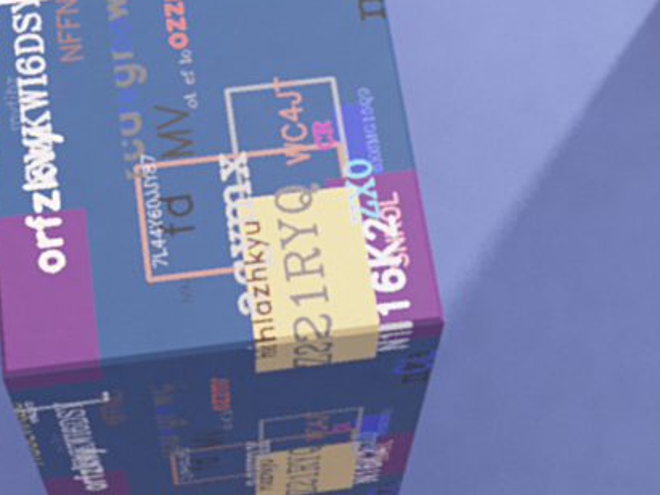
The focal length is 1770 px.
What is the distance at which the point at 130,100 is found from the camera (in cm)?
26.7

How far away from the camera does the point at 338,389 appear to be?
0.276 m

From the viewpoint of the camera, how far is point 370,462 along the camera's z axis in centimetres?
31.6

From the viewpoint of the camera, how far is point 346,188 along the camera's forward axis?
0.263 meters

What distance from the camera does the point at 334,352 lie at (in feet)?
0.855

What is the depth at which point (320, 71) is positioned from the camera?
0.271 metres

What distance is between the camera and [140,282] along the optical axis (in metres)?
0.256

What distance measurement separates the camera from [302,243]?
25.9 cm
